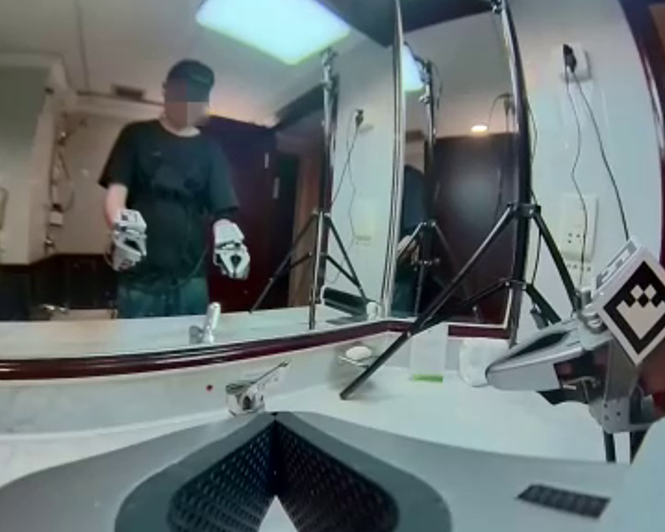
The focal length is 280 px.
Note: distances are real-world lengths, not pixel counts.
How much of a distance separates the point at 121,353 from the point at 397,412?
0.514 m

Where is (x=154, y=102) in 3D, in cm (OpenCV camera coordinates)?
(-126.8, -125.0, 163.0)

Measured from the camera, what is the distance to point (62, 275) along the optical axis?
140.8 centimetres

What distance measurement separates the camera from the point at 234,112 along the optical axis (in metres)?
1.836

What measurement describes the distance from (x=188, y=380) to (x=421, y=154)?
3.327 feet

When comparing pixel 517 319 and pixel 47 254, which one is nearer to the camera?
pixel 517 319

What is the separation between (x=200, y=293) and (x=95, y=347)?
526mm

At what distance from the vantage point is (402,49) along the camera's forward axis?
706mm

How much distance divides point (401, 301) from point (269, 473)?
1.042 meters

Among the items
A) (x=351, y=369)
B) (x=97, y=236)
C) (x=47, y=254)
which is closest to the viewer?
(x=351, y=369)

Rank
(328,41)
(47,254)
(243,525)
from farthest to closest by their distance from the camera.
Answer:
1. (47,254)
2. (328,41)
3. (243,525)

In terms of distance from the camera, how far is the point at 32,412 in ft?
0.744

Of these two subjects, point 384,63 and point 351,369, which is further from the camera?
point 384,63

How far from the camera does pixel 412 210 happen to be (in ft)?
3.336

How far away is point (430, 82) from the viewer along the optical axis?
0.945 meters

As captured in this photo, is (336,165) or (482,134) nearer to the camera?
(482,134)

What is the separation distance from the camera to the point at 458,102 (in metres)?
0.921

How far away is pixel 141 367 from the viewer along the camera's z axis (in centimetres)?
33.9

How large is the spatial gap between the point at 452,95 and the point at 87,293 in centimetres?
247.3

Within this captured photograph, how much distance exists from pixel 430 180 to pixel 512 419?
77.8 cm

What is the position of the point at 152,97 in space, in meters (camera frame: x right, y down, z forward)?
(-1.245, -1.258, 1.569)

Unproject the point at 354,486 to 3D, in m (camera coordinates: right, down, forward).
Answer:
(0.009, 0.060, 0.065)

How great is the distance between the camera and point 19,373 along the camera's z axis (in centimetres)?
21.6
